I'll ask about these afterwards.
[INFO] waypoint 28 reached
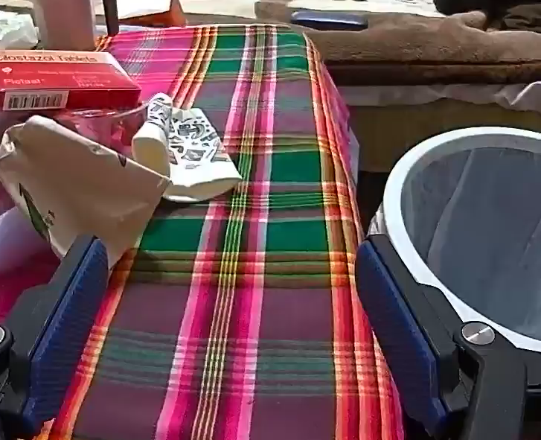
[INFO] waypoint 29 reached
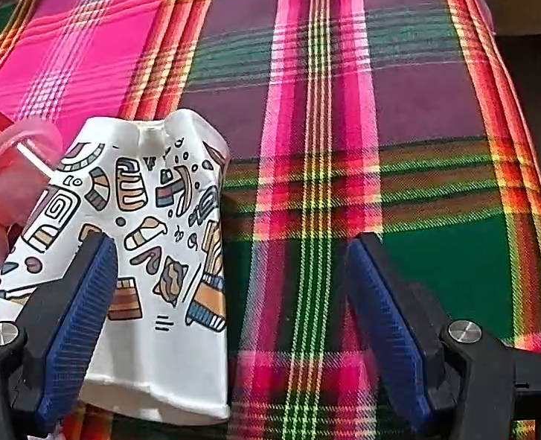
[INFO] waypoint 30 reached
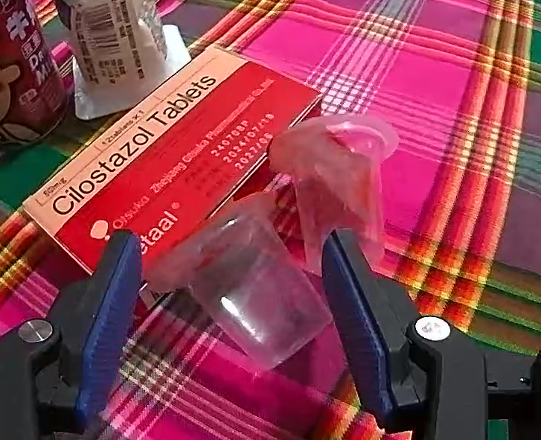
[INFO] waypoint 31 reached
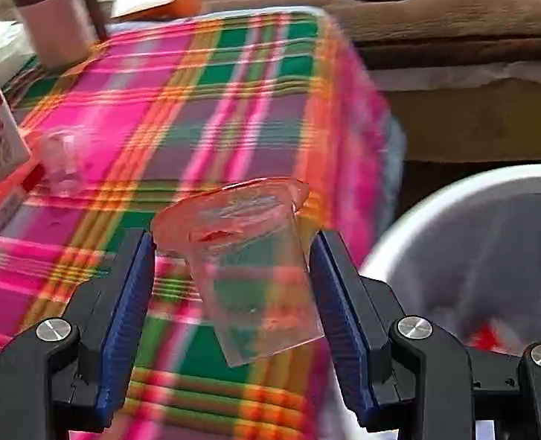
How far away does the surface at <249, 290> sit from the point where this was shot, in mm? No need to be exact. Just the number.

123

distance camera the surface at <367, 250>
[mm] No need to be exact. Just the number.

375

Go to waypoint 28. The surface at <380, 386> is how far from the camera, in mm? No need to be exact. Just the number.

201

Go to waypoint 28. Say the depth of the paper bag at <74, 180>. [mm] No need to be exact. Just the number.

226

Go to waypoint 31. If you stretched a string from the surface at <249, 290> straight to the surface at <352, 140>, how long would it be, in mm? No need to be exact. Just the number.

303

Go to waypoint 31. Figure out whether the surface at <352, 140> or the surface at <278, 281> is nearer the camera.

surface at <278, 281>

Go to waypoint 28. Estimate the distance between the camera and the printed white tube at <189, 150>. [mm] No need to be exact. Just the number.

325

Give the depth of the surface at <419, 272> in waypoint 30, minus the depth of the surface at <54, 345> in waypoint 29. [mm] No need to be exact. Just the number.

73

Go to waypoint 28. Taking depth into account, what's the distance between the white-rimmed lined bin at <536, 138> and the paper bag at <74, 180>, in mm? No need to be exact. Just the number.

365

